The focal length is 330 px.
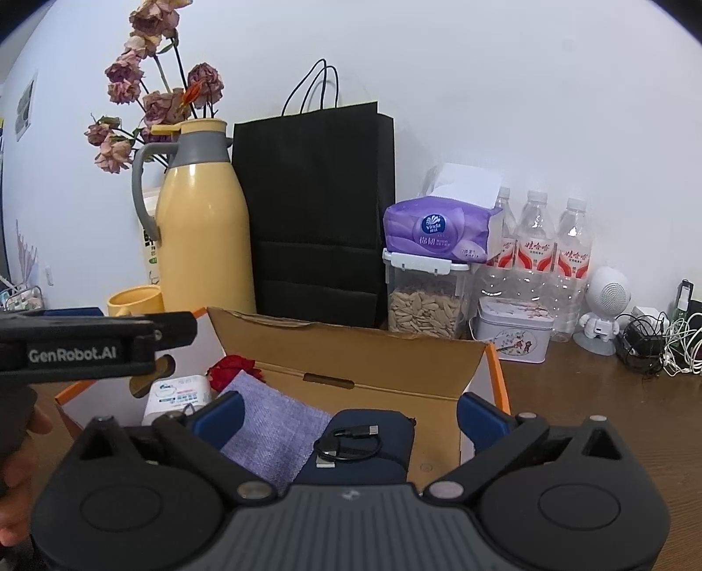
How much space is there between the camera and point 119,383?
242 millimetres

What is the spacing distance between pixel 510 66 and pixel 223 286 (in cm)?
54.7

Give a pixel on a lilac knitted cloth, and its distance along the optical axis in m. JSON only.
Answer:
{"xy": [272, 425], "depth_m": 0.238}

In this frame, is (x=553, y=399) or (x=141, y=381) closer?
(x=141, y=381)

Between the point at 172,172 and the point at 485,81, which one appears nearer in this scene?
the point at 172,172

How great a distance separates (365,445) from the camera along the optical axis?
0.212 m

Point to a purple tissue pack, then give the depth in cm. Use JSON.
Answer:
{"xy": [439, 233], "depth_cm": 36.3}

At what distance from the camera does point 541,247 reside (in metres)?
0.408

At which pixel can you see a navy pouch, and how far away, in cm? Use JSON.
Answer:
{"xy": [372, 466], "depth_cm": 19.3}

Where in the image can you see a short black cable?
(348, 443)

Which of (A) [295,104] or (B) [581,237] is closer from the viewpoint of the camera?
(B) [581,237]

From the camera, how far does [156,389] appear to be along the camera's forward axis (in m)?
0.252

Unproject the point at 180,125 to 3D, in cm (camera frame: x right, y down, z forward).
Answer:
(-21.8, -24.3, 32.1)

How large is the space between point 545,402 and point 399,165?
1.319 ft

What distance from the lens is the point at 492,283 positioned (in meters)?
0.451

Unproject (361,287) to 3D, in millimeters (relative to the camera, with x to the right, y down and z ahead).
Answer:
(14, -40, 453)

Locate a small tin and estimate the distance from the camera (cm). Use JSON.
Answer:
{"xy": [510, 330], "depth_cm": 38.2}

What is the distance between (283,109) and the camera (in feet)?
1.632

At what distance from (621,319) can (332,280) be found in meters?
0.474

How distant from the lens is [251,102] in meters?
0.509

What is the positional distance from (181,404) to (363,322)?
285 mm

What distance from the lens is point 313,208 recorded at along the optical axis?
44.1 cm

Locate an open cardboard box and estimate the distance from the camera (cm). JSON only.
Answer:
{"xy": [351, 348], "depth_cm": 33.1}
